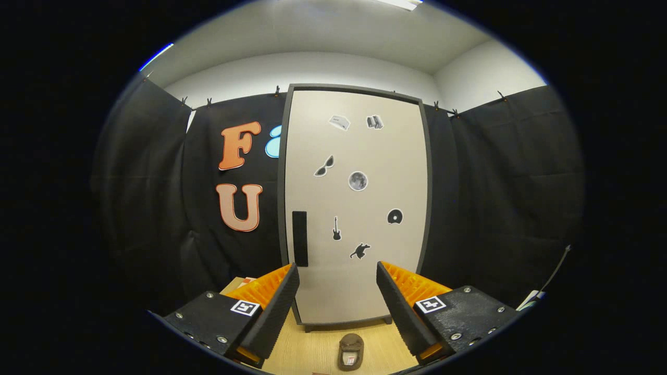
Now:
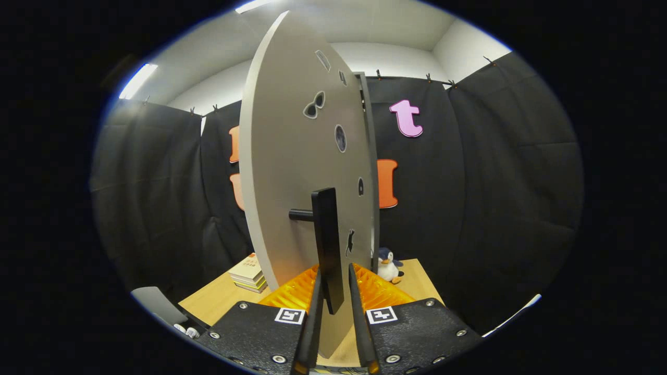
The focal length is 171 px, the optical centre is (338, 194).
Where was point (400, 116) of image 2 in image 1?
hidden
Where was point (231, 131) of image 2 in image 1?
[225, 132]
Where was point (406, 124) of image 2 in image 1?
hidden
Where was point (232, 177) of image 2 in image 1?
[220, 187]
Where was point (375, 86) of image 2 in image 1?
hidden
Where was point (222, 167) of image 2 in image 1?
[208, 174]
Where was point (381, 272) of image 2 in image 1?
hidden
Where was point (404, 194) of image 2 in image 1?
hidden
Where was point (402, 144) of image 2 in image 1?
hidden
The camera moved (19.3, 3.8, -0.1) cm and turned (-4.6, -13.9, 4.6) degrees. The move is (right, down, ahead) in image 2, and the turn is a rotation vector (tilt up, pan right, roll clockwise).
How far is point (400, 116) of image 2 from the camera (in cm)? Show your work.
Match in image 1: hidden, so can't triangulate
Depth by eye ≈ 77.5 cm
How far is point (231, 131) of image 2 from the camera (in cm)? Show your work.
Match in image 1: (225, 132)
Lens distortion: too large to triangulate
Depth by eye ≈ 87.9 cm
